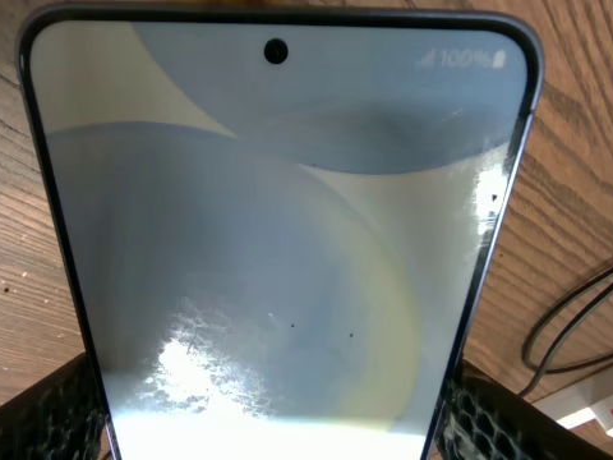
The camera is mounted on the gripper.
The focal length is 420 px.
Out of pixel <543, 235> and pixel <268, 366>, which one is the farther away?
pixel <543, 235>
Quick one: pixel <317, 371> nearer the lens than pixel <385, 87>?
no
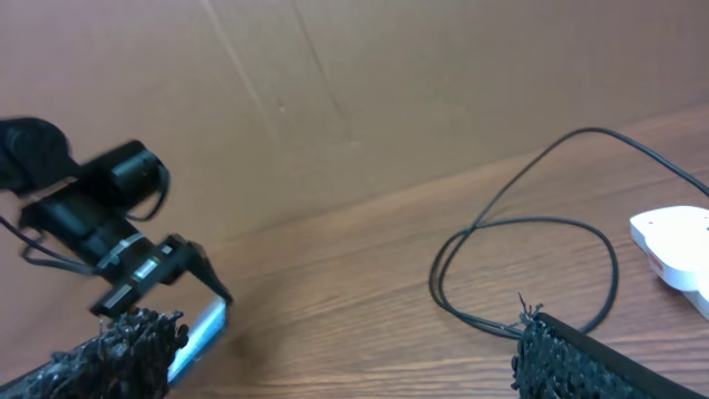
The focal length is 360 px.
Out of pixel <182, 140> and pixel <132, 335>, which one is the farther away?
pixel <182, 140>
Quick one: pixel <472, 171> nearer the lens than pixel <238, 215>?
yes
